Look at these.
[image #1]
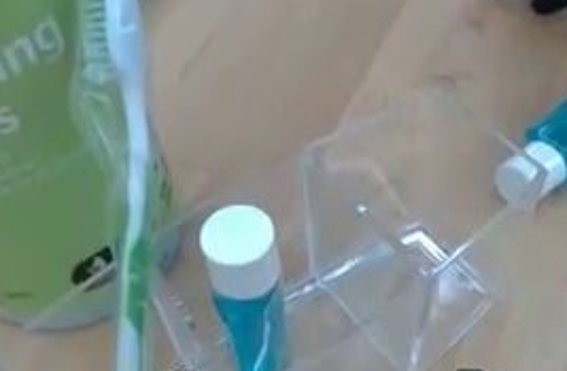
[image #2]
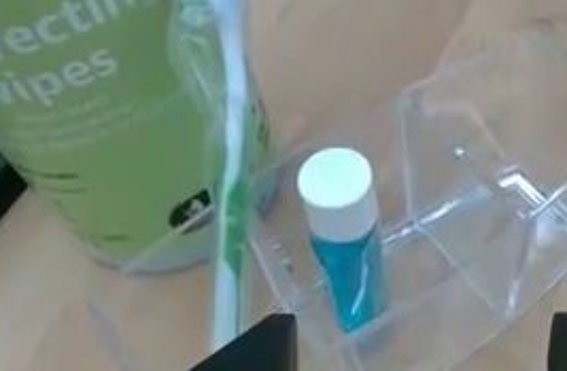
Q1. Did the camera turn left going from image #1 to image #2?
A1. Yes.

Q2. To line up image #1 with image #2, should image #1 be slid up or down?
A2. Up.

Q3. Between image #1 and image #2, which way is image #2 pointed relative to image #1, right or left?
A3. Left.

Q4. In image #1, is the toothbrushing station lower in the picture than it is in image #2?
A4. Yes.

